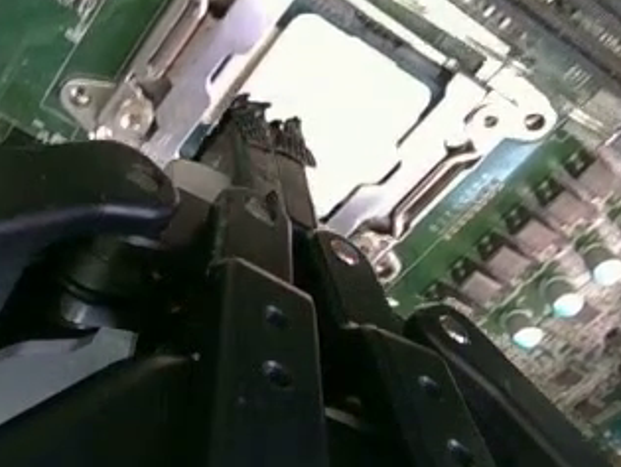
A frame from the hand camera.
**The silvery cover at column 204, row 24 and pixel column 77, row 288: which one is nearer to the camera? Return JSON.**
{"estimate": "pixel column 77, row 288"}

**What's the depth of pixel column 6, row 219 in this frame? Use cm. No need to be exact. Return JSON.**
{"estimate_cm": 9}

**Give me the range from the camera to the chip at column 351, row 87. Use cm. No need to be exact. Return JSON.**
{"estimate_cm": 18}

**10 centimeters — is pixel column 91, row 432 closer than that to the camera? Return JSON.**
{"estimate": true}

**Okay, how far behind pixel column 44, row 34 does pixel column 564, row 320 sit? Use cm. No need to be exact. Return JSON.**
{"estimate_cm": 7}

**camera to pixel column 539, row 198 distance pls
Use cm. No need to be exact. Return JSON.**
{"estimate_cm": 21}

